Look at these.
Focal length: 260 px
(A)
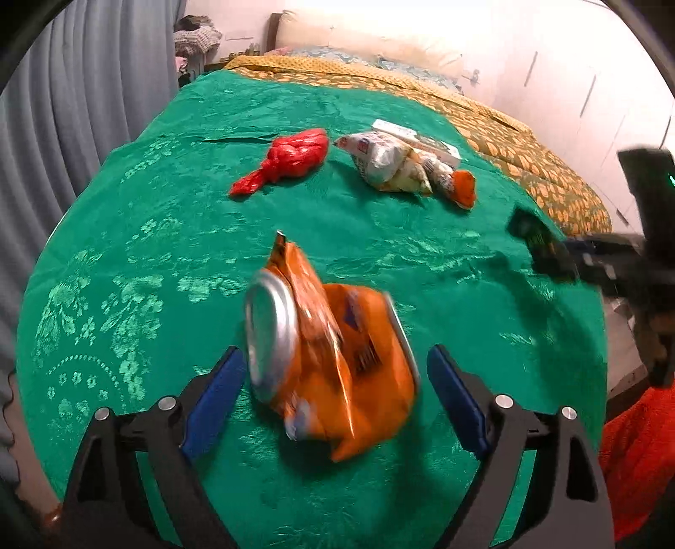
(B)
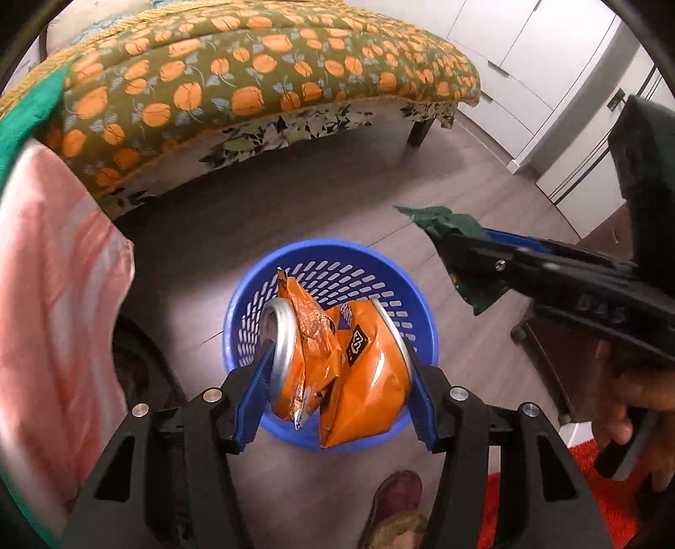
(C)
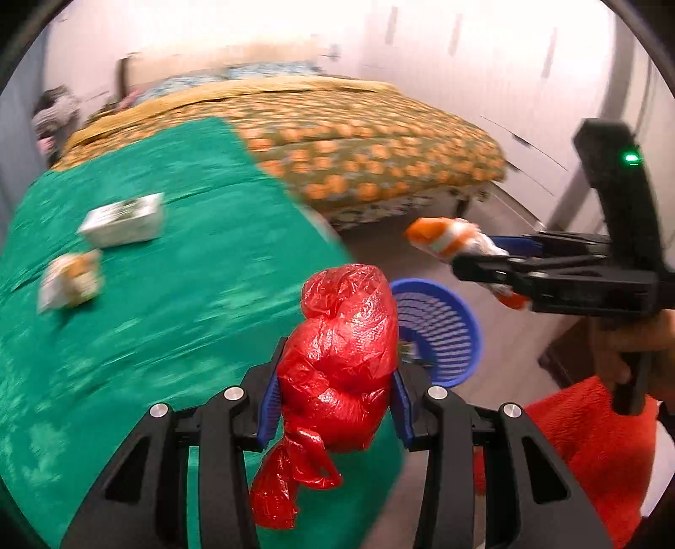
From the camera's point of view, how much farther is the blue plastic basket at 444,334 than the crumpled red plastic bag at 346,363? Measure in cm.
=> Approx. 51.6 cm.
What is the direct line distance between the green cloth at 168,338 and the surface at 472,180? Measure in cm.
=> Approx. 102.4 cm.
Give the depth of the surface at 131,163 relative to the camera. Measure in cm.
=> Approx. 38.9 cm.
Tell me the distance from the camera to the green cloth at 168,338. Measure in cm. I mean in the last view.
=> Approx. 17.9 cm.
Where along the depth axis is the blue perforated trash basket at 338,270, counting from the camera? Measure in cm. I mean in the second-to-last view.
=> Approx. 37.7 cm.
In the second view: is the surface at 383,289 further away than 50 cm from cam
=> No.
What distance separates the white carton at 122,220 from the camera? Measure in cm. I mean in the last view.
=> Approx. 21.8 cm.
